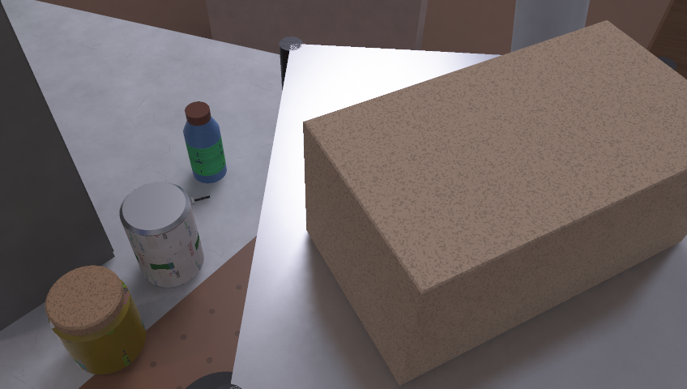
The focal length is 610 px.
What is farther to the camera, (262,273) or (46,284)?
(46,284)

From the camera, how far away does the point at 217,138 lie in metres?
0.775

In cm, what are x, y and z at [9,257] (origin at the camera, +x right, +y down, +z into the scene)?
(-34.1, 6.4, 62.5)

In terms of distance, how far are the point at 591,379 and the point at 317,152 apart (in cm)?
17.8

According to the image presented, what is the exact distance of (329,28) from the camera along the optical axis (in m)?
2.216

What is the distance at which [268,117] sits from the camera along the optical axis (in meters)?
0.905

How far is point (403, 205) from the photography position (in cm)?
26.3

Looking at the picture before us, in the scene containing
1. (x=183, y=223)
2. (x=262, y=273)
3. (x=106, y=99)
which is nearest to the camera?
(x=262, y=273)

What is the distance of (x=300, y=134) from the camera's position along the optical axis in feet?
1.359

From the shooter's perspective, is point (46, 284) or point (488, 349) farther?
point (46, 284)

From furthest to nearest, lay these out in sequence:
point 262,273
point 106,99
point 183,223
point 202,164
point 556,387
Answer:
point 106,99
point 202,164
point 183,223
point 262,273
point 556,387

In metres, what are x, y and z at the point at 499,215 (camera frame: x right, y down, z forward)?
(0.066, 0.009, 0.261)

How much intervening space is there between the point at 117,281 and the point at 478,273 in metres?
0.452

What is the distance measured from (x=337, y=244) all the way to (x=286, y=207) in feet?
0.229

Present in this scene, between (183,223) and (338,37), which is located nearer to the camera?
(183,223)

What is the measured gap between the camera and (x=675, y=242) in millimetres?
360

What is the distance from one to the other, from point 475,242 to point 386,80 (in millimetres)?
228

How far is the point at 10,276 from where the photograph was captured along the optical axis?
25.25 inches

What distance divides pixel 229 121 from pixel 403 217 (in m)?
0.678

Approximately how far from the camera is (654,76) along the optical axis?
1.062 feet

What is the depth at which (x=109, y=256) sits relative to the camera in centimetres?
73.5

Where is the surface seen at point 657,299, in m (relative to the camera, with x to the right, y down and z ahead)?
(0.174, 0.058, 0.339)

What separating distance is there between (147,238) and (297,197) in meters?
0.315
